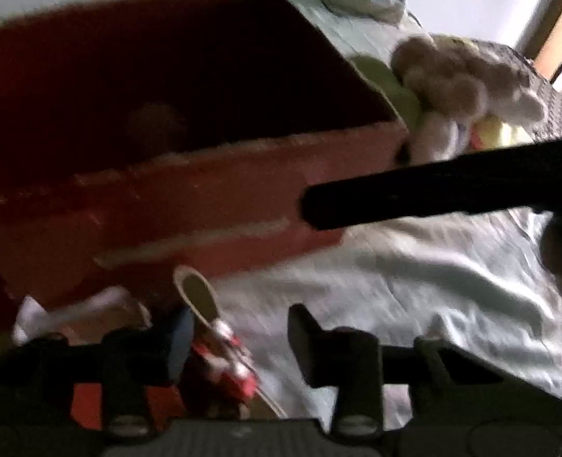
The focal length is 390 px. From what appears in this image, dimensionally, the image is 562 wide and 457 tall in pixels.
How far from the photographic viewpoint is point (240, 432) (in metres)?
0.059

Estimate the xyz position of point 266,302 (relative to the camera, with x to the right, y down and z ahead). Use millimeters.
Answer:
(-10, 53, 275)

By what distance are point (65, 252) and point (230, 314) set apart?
0.413 ft

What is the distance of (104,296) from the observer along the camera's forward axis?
209 mm

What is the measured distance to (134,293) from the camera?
23.6 centimetres

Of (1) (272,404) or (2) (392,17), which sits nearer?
(1) (272,404)

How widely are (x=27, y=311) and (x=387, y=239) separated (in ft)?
0.936

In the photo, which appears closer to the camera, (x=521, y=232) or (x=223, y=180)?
(x=223, y=180)

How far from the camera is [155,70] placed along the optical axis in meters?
0.312

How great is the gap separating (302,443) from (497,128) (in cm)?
45.9

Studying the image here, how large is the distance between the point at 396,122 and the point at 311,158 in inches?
2.47

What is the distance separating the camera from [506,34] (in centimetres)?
114.3

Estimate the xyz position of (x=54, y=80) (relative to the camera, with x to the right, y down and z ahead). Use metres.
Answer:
(-0.191, -0.126, 0.269)

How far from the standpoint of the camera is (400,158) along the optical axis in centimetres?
38.8

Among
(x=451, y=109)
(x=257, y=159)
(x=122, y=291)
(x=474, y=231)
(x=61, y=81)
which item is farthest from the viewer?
(x=474, y=231)

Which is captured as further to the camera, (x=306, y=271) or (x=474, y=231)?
(x=474, y=231)

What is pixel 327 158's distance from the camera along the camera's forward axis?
0.207 m

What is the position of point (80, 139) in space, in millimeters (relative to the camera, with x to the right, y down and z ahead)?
(-180, -80, 307)

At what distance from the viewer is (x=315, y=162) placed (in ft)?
0.676

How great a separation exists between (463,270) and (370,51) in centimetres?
36.9

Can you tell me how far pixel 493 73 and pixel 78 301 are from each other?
0.396 m

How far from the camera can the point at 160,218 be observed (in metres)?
0.186

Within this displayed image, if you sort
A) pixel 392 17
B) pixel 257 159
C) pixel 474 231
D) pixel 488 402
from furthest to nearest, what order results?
pixel 392 17, pixel 474 231, pixel 257 159, pixel 488 402
